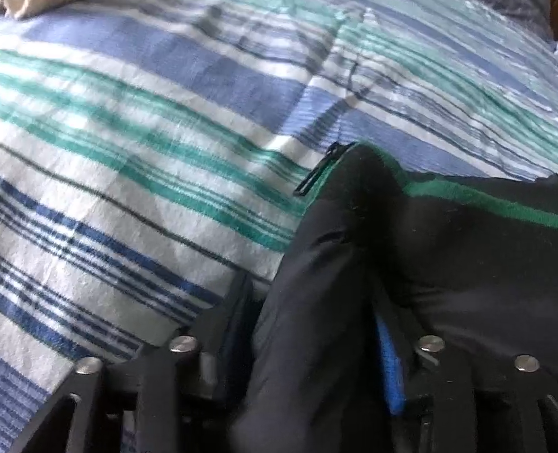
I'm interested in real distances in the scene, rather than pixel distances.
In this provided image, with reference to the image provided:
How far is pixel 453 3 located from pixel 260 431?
2.952ft

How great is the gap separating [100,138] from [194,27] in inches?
4.95

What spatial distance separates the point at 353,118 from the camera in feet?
0.623

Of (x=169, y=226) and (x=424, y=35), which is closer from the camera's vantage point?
(x=169, y=226)

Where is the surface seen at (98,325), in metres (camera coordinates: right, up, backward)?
(-0.060, -0.034, -0.094)

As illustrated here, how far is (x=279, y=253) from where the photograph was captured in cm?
13.0

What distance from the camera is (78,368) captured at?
0.067 metres

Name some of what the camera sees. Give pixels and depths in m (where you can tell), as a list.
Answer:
- striped bed (121, 103): 0.142 m
- green hem band (520, 209)

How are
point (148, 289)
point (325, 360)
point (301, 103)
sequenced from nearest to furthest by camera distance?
1. point (325, 360)
2. point (148, 289)
3. point (301, 103)

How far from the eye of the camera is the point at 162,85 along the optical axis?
6.15 inches

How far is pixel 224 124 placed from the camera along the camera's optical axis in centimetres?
15.2

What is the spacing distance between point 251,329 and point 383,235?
6.1 centimetres

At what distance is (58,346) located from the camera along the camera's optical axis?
0.280ft

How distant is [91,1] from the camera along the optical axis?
193 mm

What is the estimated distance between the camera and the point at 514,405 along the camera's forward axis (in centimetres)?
5.1

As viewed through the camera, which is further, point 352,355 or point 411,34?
point 411,34

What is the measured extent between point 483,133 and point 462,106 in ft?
0.109

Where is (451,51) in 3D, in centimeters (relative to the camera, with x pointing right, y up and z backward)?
(22.7, 23.2, -34.6)
